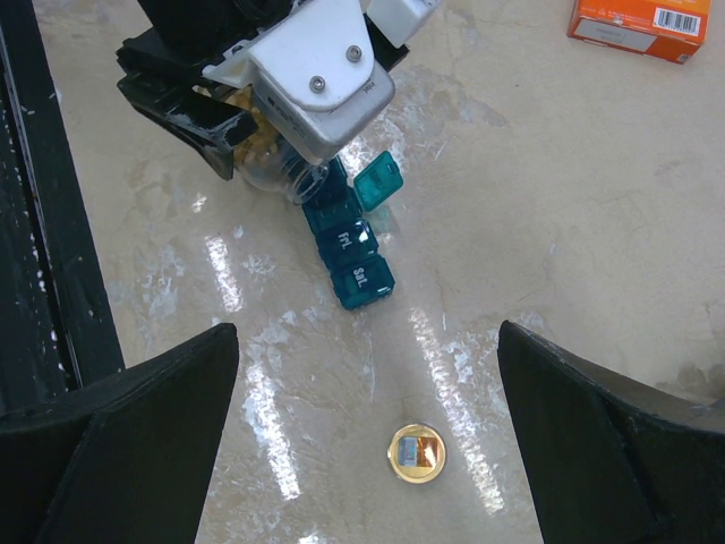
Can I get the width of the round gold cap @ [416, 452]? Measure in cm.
3.7 centimeters.
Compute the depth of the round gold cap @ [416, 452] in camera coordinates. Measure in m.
0.288 meters.
